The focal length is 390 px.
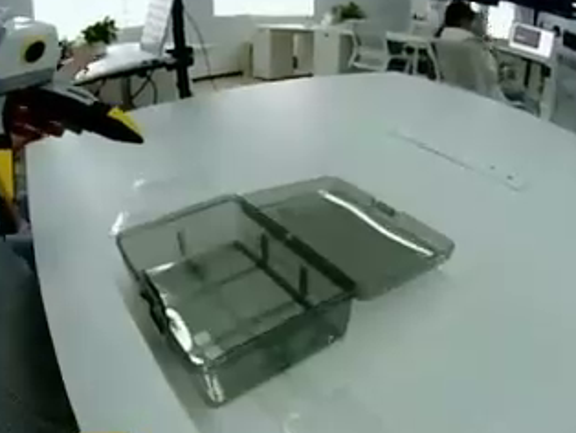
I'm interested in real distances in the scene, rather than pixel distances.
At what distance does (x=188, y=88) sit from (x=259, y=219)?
891 mm

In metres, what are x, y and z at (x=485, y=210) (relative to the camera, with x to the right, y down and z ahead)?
(0.235, -0.014, 0.423)

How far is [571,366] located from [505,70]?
2.233 meters

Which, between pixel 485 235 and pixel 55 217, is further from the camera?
pixel 55 217

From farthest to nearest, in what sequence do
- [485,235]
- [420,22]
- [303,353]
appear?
[420,22], [485,235], [303,353]

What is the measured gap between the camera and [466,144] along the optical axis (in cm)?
63.3

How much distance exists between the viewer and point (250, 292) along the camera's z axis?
0.978 ft

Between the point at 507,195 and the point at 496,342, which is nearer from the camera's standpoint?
the point at 496,342

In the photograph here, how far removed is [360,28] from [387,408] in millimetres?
3896

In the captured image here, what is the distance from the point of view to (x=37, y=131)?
33.8cm

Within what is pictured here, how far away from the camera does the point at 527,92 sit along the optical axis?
1.953 metres

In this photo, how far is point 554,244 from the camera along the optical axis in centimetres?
36.1

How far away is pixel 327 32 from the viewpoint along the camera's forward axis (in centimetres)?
374.2

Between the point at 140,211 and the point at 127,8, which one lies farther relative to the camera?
the point at 127,8

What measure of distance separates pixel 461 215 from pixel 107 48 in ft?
10.864

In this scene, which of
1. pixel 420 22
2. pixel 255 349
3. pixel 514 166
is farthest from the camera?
pixel 420 22

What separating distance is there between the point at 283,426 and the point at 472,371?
13.3cm

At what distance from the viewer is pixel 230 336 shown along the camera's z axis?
25.8 centimetres

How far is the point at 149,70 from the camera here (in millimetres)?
889

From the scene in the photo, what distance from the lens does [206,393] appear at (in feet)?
0.663

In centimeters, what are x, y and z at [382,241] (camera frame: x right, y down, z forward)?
(8.0, 2.0, 32.4)

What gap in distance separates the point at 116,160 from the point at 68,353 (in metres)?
0.390

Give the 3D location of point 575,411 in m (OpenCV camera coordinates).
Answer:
(0.196, 0.125, 0.185)
